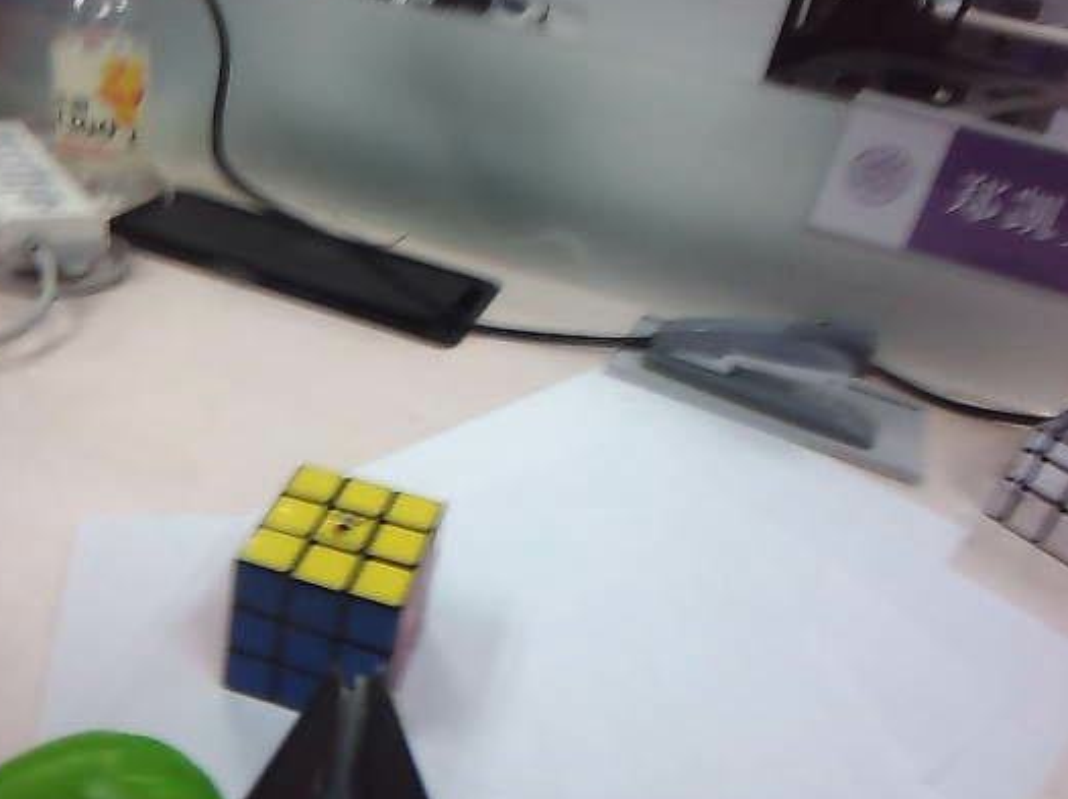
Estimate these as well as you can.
**Question:** From the viewpoint of someone standing in front of the camera but facing toward the lens, on which side, left or right, does the bottle seen at (102, 49) sit relative to the stapler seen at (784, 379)?
**Answer:** right

**Question:** If the stapler were turned to face away from the coloured puzzle cube seen at (332, 572), which way would it face in the image, right or left?
**Answer:** right

**Question:** If the coloured puzzle cube seen at (332, 572) got shoved away from the bottle seen at (102, 49), would it move to the right from the camera's view?
**Answer:** yes

